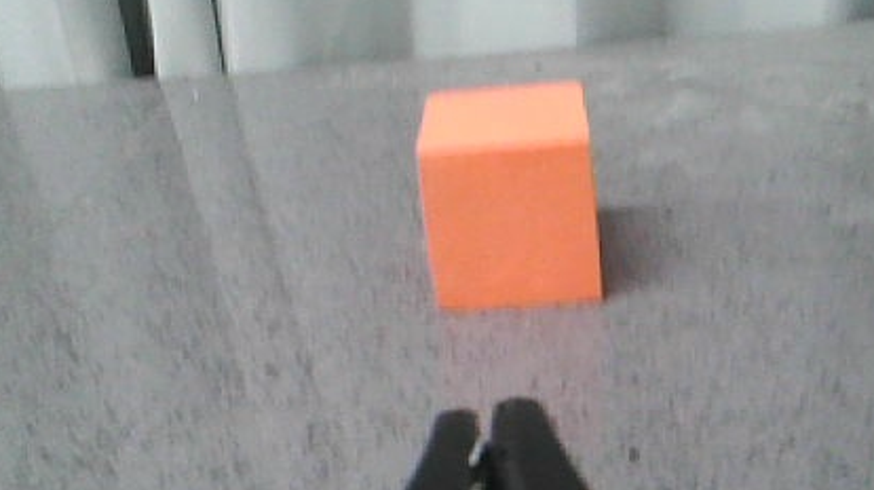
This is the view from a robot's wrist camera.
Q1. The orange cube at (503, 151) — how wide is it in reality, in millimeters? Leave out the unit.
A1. 58

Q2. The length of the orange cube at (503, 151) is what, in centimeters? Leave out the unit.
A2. 8.4

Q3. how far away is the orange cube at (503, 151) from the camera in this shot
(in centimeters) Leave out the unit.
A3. 34.6

